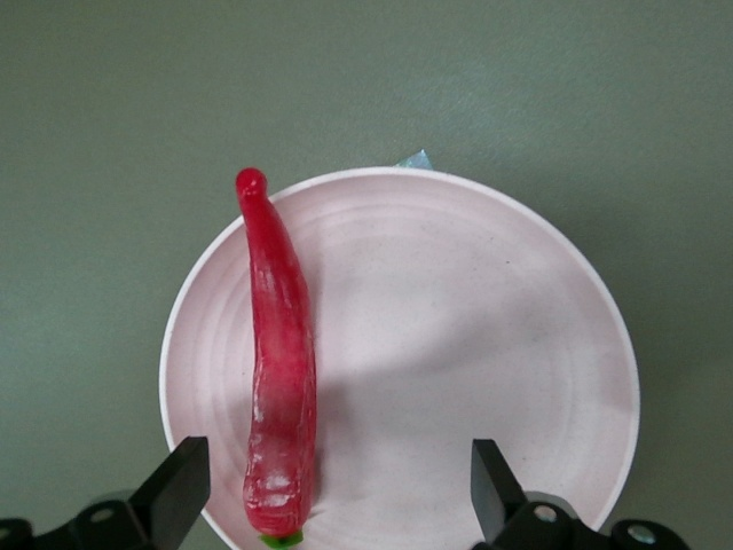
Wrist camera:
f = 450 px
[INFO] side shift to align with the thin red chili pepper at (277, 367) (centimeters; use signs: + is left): 2.8
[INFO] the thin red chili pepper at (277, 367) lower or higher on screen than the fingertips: higher
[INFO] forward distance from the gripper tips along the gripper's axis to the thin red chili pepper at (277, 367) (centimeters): 2.0
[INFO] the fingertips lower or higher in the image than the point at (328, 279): lower
